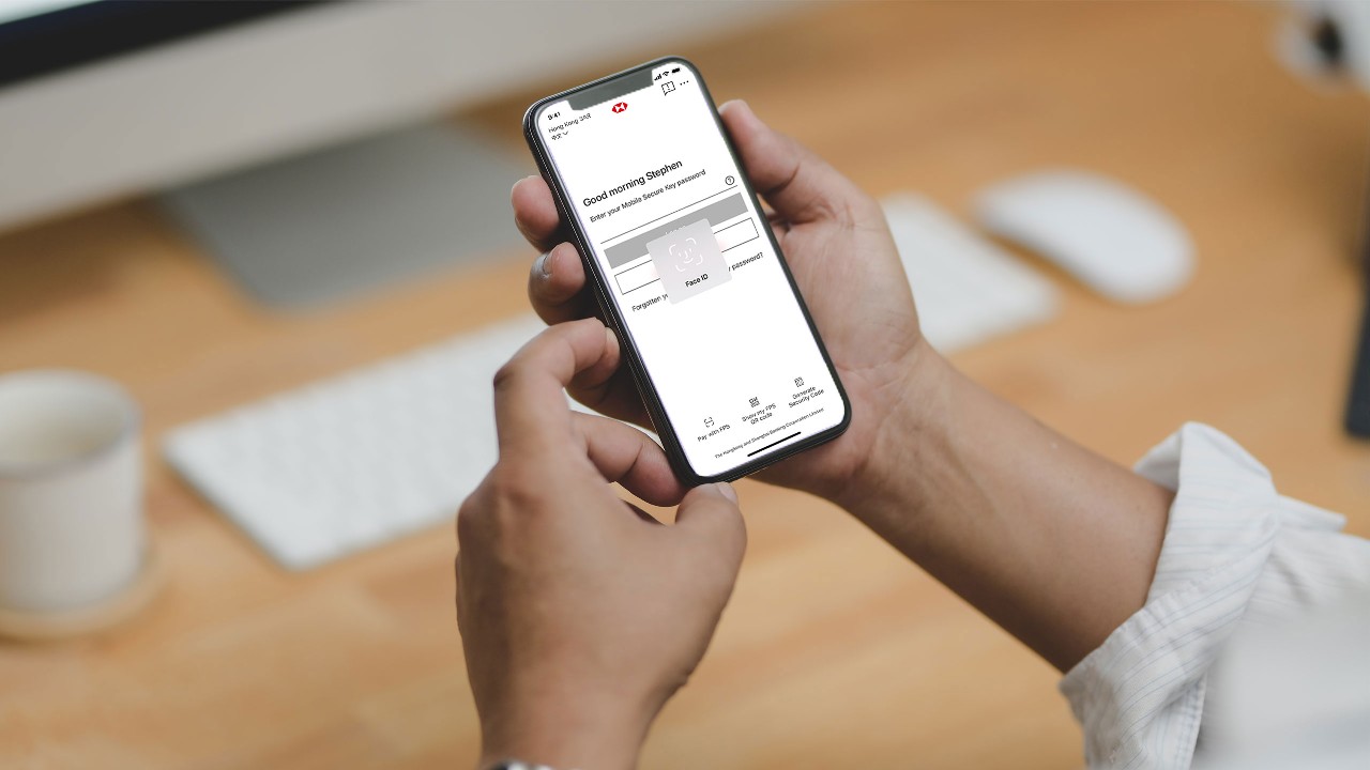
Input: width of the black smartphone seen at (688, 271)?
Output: 0.065 m.
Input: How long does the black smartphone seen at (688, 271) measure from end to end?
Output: 0.148 m.
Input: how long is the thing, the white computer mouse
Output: 0.110 m.
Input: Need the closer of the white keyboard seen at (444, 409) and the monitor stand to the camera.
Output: The white keyboard.
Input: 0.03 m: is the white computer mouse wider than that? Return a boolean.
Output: True
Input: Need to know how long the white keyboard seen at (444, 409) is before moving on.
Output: 0.358 m.
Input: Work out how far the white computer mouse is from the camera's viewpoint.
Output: 1.050 m.
